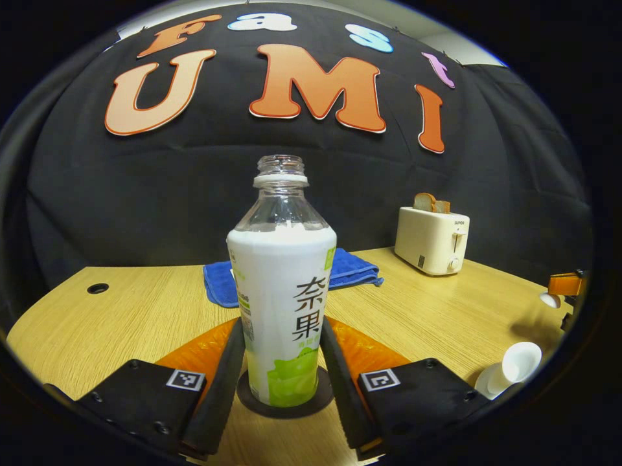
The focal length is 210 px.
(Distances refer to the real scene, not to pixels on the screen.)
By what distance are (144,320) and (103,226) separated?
0.361 metres

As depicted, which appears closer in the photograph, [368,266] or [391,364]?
[391,364]

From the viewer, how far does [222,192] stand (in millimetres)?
440

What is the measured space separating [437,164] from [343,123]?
0.426 metres

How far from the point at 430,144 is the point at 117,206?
39.40 inches

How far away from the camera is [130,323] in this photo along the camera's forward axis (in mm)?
188

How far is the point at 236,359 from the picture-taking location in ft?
0.300

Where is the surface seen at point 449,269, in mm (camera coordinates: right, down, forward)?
(359, 102, 437)

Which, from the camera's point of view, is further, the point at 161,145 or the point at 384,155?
the point at 384,155

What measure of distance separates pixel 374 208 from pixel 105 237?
2.600ft

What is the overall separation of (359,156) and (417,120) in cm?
31.5

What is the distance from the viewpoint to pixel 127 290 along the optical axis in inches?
10.76

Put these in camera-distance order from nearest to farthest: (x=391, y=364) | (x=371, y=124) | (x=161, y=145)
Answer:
(x=391, y=364) → (x=161, y=145) → (x=371, y=124)

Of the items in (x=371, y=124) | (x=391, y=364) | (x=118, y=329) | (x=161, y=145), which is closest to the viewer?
(x=391, y=364)

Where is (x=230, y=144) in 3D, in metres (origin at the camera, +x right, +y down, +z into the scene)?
(-0.178, -0.235, 0.409)

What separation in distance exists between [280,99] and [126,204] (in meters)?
0.484

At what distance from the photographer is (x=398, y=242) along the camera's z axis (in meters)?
0.627

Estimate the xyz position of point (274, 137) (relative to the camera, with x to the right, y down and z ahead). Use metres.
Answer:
(-0.080, -0.261, 0.443)

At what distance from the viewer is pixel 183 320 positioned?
238 mm

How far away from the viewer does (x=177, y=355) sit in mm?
74

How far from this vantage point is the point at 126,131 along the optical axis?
0.285 m

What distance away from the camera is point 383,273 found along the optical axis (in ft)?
1.567

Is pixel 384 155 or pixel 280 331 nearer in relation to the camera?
pixel 280 331
